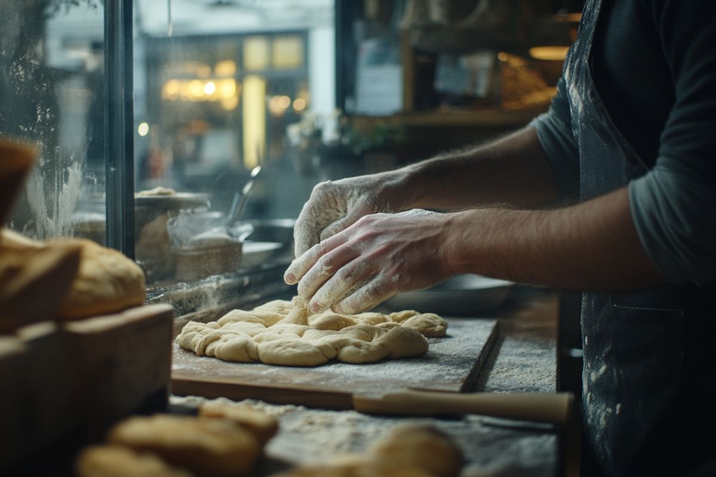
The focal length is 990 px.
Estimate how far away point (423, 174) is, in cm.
135.5
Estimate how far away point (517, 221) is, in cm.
104.6
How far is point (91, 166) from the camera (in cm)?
127.0
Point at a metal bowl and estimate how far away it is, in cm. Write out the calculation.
Pixel: (454, 296)
Edges: (384, 304), (509, 290)
Size in pixels = sqrt((509 - 384)^2 + (304 - 290)^2) = 126 px
True size: about 18.4 cm
Depth = focal length * true size / size in pixels = 990 * 18.4 / 126 = 144.6 cm
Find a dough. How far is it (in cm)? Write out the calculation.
Pixel: (309, 335)
Edges: (176, 340), (444, 333)
Size in pixels = sqrt((444 - 176)^2 + (340 - 333)^2) = 268 px
True size: about 31.4 cm
Depth = focal length * true size / size in pixels = 990 * 31.4 / 268 = 116.0 cm
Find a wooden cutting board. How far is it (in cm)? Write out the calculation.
Pixel: (340, 378)
Edges: (171, 390), (486, 355)
Size in pixels = sqrt((486 - 171)^2 + (390 - 355)^2) = 317 px
True size: about 33.9 cm
Depth = focal length * true size / size in pixels = 990 * 33.9 / 317 = 105.9 cm
